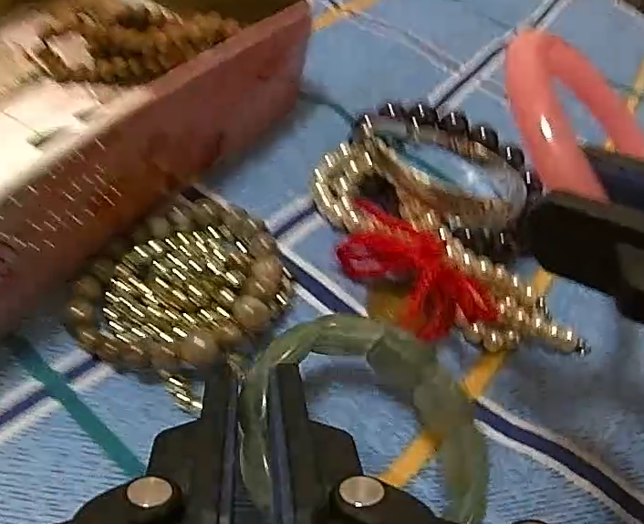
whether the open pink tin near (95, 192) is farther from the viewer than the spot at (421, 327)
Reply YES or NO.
NO

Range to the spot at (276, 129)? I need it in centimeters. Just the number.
21.4

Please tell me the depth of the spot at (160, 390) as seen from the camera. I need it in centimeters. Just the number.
14.1

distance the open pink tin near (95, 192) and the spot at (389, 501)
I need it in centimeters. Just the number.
11.0

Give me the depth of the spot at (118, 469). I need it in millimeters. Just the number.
124

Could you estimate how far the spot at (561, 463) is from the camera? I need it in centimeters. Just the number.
14.3

